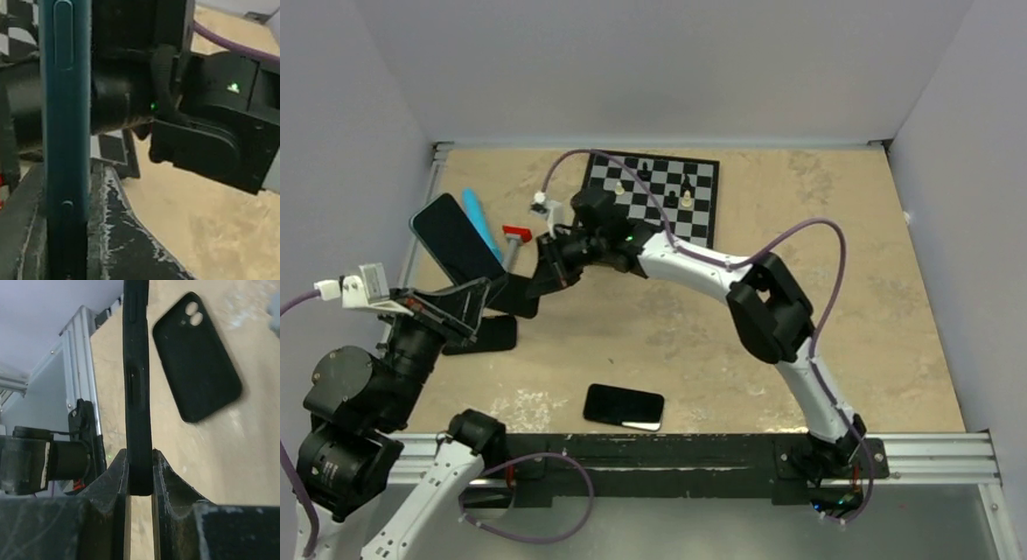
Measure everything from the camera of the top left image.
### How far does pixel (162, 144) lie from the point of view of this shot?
35.7 cm.

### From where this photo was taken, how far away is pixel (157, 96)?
About 35.0 cm.

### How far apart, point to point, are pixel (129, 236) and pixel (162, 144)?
It's about 26.1 cm.

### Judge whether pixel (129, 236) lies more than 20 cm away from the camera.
no

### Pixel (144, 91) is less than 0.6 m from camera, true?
yes

